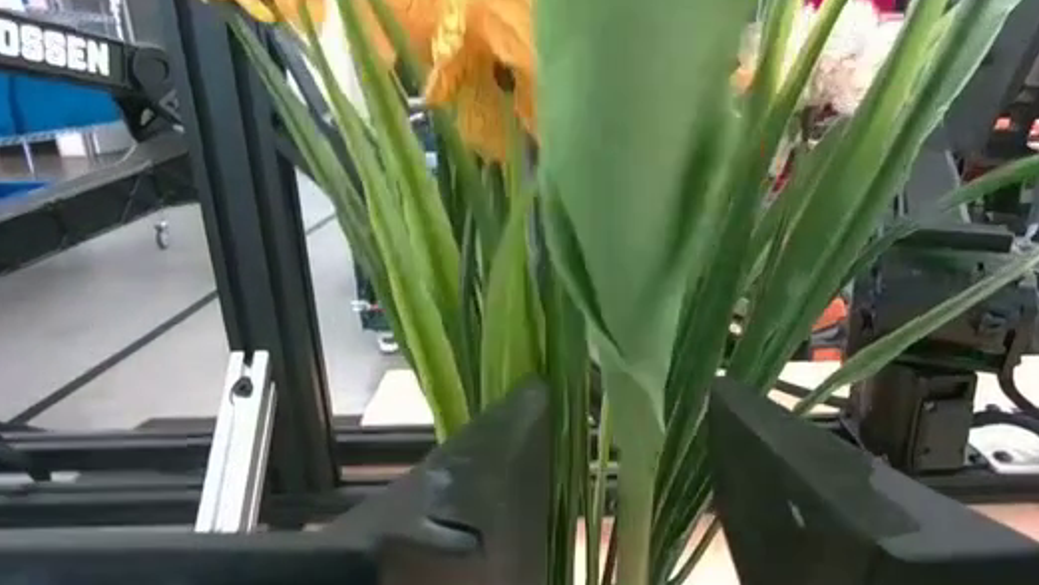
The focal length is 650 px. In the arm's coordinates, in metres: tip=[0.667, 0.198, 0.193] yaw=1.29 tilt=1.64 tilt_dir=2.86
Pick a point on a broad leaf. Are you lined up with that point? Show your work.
Broad leaf: at (629, 225)
Where the gripper would land, going straight down: (639, 515)
Error right in the image ≈ 0.000 m
Error up in the image ≈ -0.010 m, ignoring height (the point only appears above the landing spot because of the viewpoint)
Image right, in the arm's axes = (cos(yaw), sin(yaw)) = (cos(1.29), sin(1.29)) = (0.277, 0.961)
Image up, in the arm's axes = (-sin(yaw), cos(yaw)) = (-0.961, 0.277)
Move = error right × image right + error up × image up = 0.000 × (0.277, 0.961) + (-0.010) × (-0.961, 0.277) = (0.010, -0.003) m
New position = tip + move = (0.667, 0.198) + (0.010, -0.003) = (0.677, 0.195) m
Distance to move = √(0.010² + (-0.003)²) = 0.010 m
Lined up (within 0.02 m)? 0.010 < 0.02, so yes
